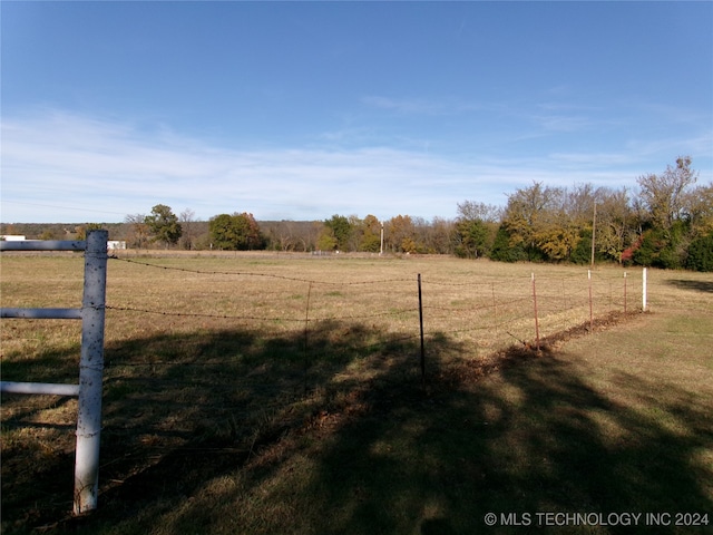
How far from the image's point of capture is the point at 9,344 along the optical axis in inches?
312

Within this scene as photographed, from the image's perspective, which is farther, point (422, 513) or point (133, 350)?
point (133, 350)

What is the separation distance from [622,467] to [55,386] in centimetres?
442

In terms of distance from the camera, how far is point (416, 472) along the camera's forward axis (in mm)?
3721

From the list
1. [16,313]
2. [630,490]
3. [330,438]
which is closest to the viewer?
[16,313]

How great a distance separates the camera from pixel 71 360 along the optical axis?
707 cm

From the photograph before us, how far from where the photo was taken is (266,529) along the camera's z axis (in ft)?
9.48

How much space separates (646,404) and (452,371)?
2.49 meters

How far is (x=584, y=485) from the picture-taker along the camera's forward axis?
3594mm

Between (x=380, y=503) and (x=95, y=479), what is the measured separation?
6.26 feet

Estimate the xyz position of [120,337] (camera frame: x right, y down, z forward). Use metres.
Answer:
(-4.59, 1.36, 8.85)

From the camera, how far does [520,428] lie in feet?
15.6

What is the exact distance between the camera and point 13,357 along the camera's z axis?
7.15 m

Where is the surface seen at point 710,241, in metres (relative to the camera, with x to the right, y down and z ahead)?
(31.44, -2.33, 40.41)

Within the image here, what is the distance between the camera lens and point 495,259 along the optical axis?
6525cm

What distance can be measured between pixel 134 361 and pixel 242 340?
2158 millimetres

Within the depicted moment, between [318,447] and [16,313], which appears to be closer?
[16,313]

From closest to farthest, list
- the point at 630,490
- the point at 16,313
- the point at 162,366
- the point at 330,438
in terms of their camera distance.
the point at 16,313
the point at 630,490
the point at 330,438
the point at 162,366

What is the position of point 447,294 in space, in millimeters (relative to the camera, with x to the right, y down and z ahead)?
(3814, 1147, 19094)

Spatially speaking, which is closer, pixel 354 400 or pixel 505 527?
pixel 505 527

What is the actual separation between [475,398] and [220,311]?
8.94 metres

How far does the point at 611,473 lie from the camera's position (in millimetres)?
3814

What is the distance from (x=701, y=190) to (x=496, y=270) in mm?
20666
